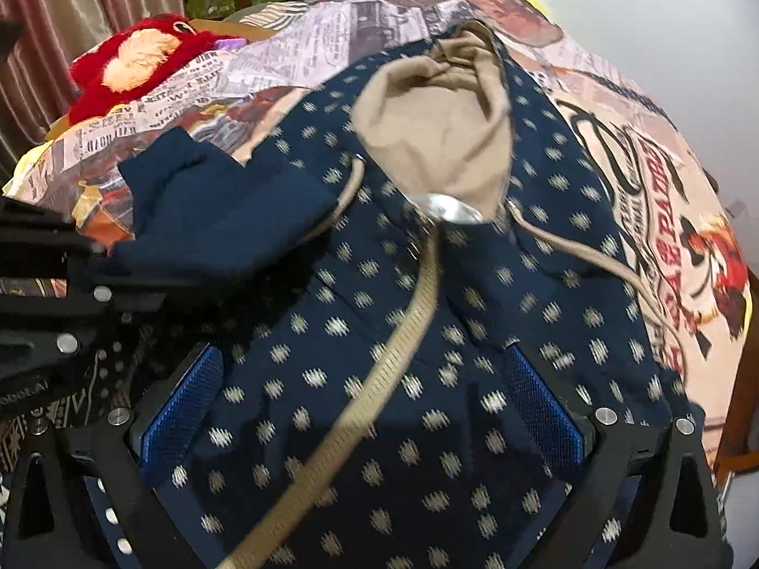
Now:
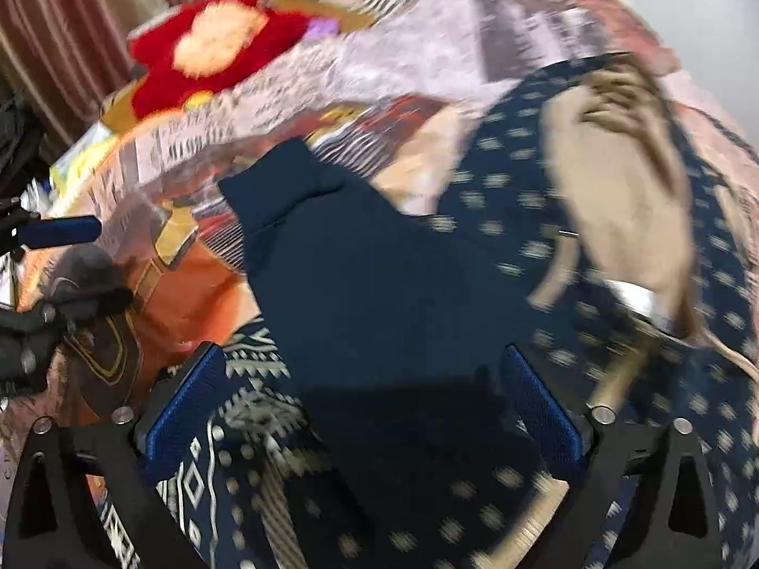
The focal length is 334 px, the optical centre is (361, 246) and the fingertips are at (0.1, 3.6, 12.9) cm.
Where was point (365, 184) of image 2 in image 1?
[226, 155]
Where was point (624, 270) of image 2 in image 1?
[425, 184]
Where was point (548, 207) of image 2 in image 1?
[342, 141]
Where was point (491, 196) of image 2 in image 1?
[303, 143]
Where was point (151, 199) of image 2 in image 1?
[71, 180]
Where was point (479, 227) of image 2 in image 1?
[286, 166]
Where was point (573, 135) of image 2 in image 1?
[391, 90]
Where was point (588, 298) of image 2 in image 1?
[382, 209]
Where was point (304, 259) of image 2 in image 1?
[172, 213]
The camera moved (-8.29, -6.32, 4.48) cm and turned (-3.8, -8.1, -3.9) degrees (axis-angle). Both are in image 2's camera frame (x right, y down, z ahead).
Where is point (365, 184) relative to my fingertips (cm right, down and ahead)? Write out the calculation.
Match in image 1: (226, 155)
Lens distortion: too large to triangulate
Estimated depth ≈ 24.0 cm
Right of the camera = (x − centre x) × depth / focal length = (365 − 361) × 24.0 / 334 = 0.3 cm
Down from the camera = (y − centre y) × depth / focal length = (184 − 246) × 24.0 / 334 = -4.5 cm
From the fingertips = (right, down, depth) − fingertips = (0.3, -4.5, 24.0) − (0.1, 3.6, 12.9) = (0.2, -8.1, 11.1) cm
Between the fingers? no
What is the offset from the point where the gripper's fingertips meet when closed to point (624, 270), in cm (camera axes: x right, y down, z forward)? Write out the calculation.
Match in image 1: (425, 184)
Lens distortion: too large to triangulate
Estimated depth ≈ 15.0 cm
Right of the camera ≈ 15.4 cm
Down from the camera ≈ 1.4 cm
From the fingertips = (right, down, depth) − fingertips = (15.4, 1.4, 15.0) − (0.1, 3.6, 12.9) = (15.3, -2.2, 2.1) cm
Between the fingers? no
